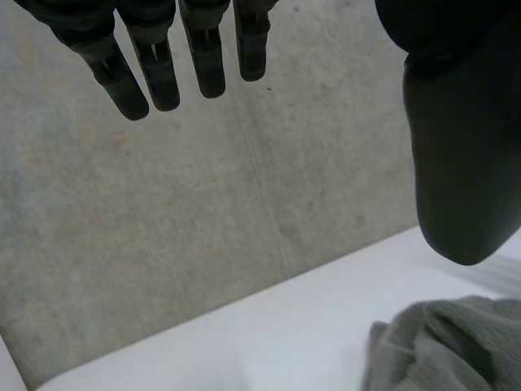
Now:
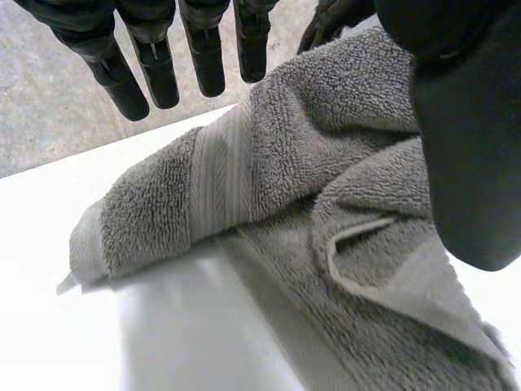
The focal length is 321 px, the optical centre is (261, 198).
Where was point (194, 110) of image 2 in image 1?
[349, 247]
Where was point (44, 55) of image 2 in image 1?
[236, 217]
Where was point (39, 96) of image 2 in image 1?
[230, 249]
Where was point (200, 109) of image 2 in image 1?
[354, 246]
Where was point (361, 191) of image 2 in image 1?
out of view
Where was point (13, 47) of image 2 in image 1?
[217, 215]
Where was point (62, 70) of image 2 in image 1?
[247, 227]
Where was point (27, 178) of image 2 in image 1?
[222, 325]
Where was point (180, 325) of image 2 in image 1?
out of view
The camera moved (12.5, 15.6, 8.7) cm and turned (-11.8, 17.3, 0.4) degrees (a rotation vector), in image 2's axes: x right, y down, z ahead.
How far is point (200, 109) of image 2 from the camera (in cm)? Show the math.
Same point in image 1: (354, 246)
Lens distortion: small
With the camera's turn undone = (354, 246) rotated by (11.8, -17.3, -0.4) degrees = (254, 178)
Shift in y = 178 − 109 = 69 px
Pixels from centre = 178 − 198 = -20 px
Depth = (focal length × move down − pixels from centre × move ahead) / shift = (321 × 15.6 − (-20) × 8.7) / 69 = (5007.6 − (-174)) / 69 = 5181.6 / 69 = 75.1 cm
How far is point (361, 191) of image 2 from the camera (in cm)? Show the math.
Same point in image 1: out of view, so can't triangulate
Depth by eye ≈ 17.5 cm
